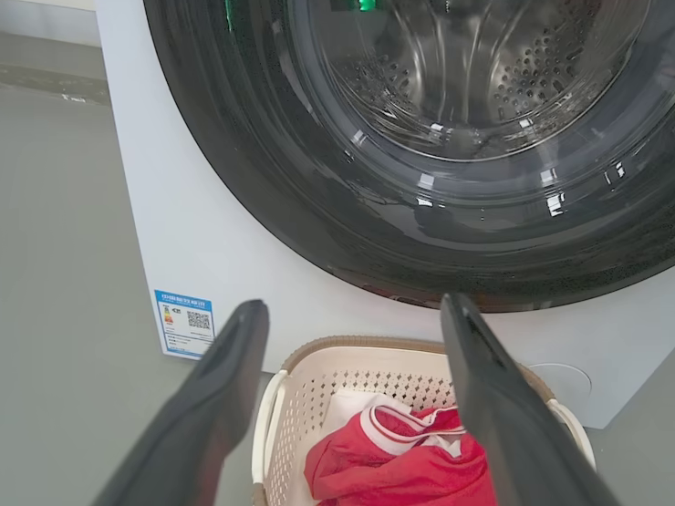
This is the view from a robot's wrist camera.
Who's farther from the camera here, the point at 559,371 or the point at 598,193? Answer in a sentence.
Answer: That would be the point at 559,371.
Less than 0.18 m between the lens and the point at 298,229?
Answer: Nope
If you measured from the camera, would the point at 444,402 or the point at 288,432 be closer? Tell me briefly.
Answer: the point at 288,432
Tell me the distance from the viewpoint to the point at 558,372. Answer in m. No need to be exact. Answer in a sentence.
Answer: Its depth is about 0.48 m.
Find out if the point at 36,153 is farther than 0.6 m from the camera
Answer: Yep
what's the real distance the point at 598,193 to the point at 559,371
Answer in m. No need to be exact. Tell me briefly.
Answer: approx 0.24 m
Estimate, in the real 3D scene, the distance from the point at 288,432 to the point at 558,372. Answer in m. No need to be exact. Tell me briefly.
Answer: About 0.30 m apart.
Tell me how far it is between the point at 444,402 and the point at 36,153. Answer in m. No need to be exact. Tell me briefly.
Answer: 0.90 m or so.
